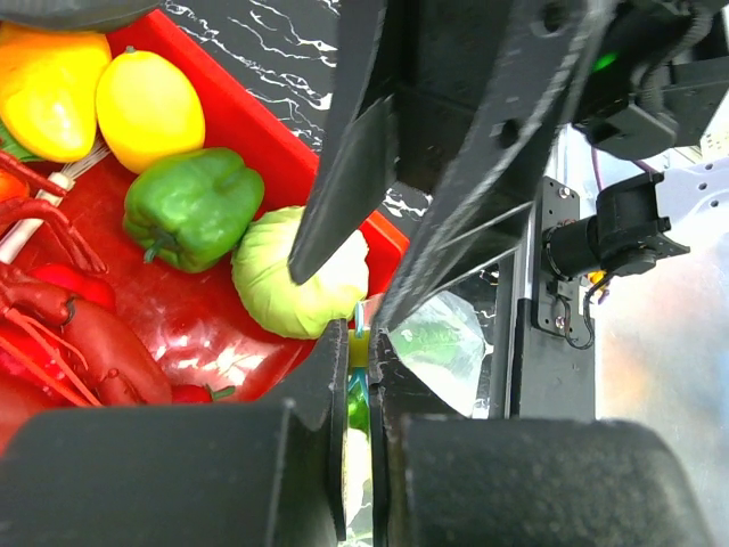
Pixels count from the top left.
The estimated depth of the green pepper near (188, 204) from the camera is 0.280 metres.
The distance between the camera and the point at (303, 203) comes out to 0.346 metres.
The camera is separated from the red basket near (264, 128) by 0.315 metres.
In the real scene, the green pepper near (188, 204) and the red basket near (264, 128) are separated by 0.080 metres, point to point.
